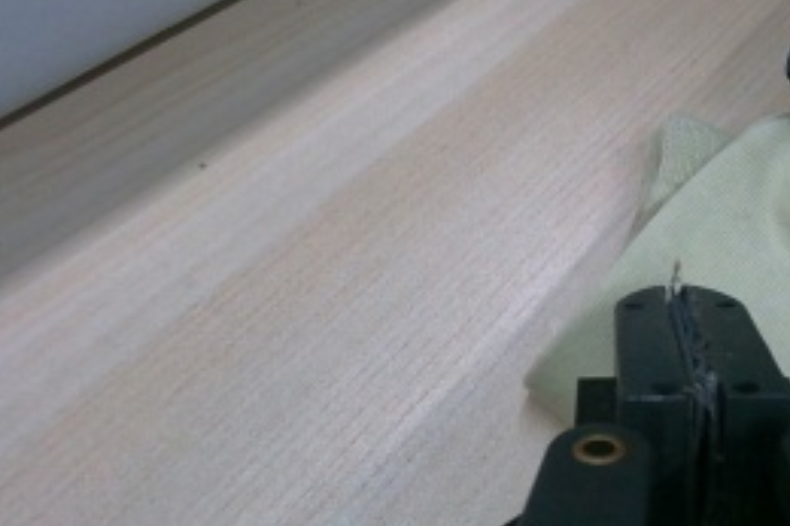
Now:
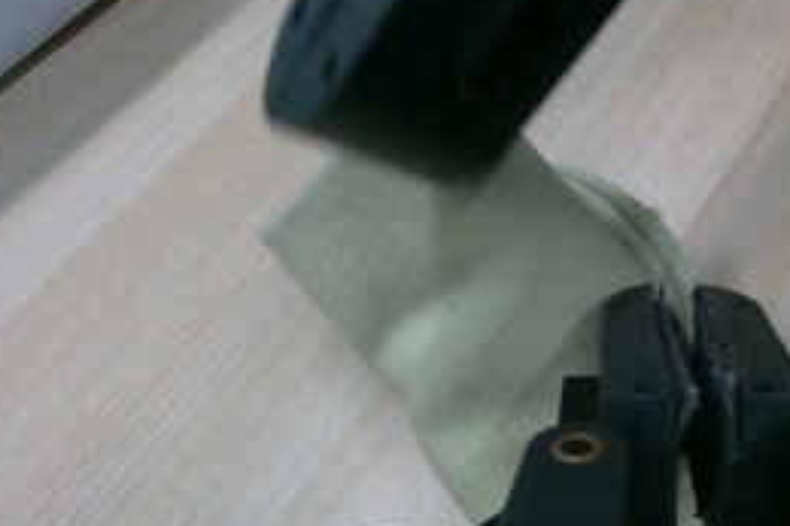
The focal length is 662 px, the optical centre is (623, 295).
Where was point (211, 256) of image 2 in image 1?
[503, 213]
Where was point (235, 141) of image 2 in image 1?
[517, 97]
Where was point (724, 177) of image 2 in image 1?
out of view
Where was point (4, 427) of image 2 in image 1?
[284, 361]
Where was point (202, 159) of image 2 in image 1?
[483, 109]
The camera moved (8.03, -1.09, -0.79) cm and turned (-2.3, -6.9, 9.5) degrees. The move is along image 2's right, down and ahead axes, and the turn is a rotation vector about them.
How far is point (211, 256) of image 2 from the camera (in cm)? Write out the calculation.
In image 1: (503, 213)
Lens distortion: small
Corrected for the turn = (503, 213) rotated by (2.3, 6.9, -9.5) degrees = (569, 202)
Parallax in x = 569 - 211 = 358 px
Pixels from centre = 569 - 623 = -54 px
Depth = (focal length · move right - pixels from centre · move ahead) / parallax = (662 · 8.03 - (-54) · (-0.79)) / 358 = (5315.86 - 42.66) / 358 = 5273.2 / 358 = 14.7 cm
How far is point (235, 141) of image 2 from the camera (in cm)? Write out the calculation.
In image 1: (517, 97)
Lens distortion: small
Corrected for the turn = (517, 97) rotated by (2.3, 6.9, -9.5) degrees = (563, 85)
Parallax in x = 563 - 235 = 328 px
Pixels from centre = 563 - 623 = -60 px
Depth = (focal length · move right - pixels from centre · move ahead) / parallax = (662 · 8.03 - (-60) · (-0.79)) / 328 = (5315.86 - 47.4) / 328 = 5268.46 / 328 = 16.1 cm
